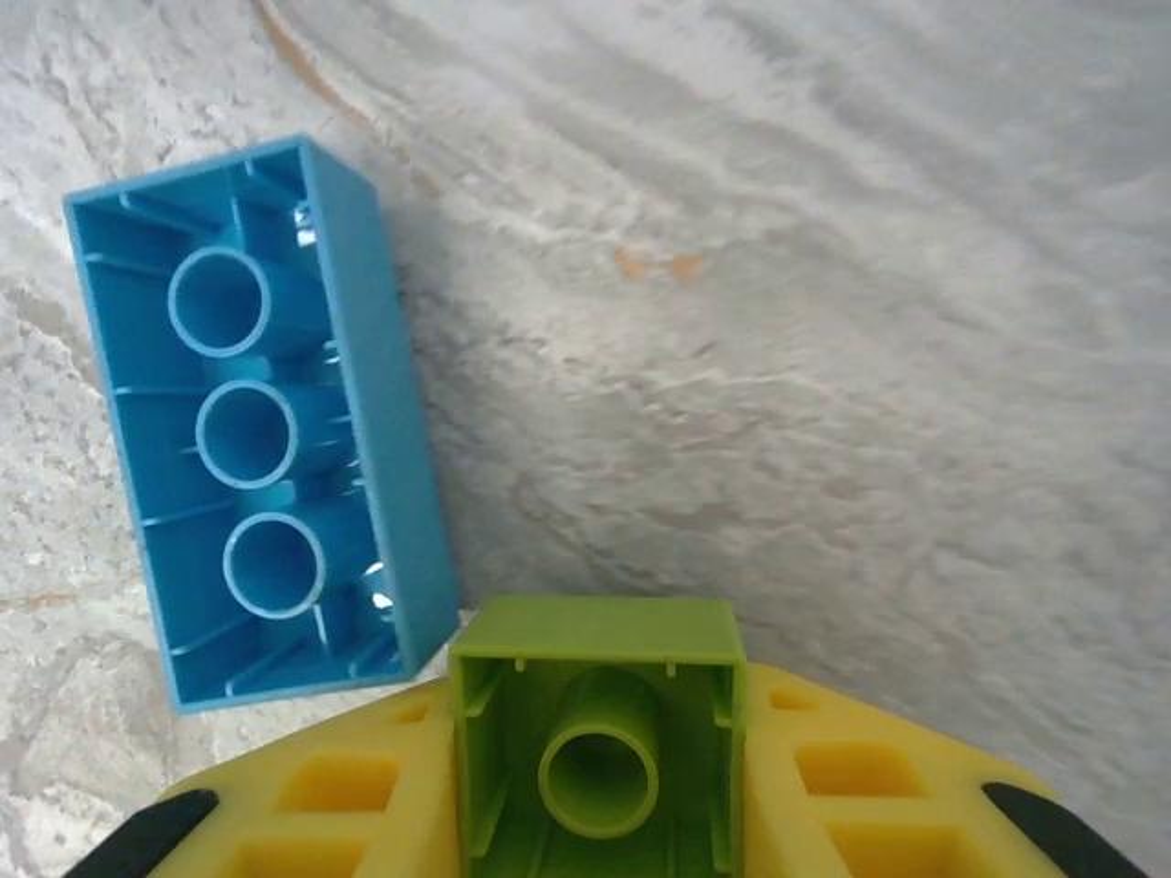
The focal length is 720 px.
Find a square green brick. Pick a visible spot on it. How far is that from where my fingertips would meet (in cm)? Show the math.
Where the fingertips would meet: at (596, 710), depth: about 9.3 cm
Square green brick: at (599, 705), depth: about 7.5 cm
Forward = object depth - fingertip depth = 7.5 - 9.3 = -1.8 cm
Right of the fingertips: about 0.0 cm
Down from the fingertips: about -0.8 cm
Total distance = sqrt(forward^2 + right^2 + down^2) = sqrt((-1.8)^2 + 0.0^2 + (-0.8)^2) = 2.0 cm
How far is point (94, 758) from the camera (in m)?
0.115
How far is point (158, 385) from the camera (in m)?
0.091
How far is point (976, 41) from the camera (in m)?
0.093
